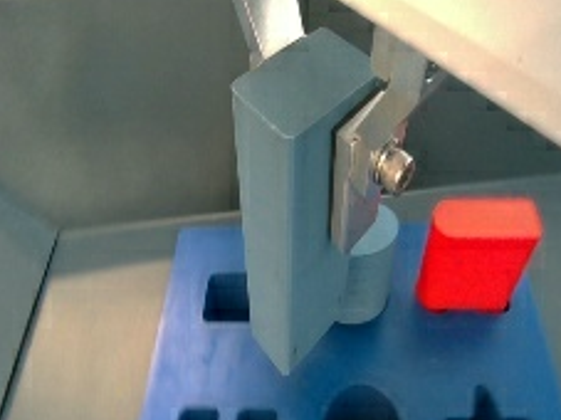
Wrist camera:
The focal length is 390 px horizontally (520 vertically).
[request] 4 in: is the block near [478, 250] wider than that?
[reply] no
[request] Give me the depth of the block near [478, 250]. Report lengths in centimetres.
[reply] 20 cm
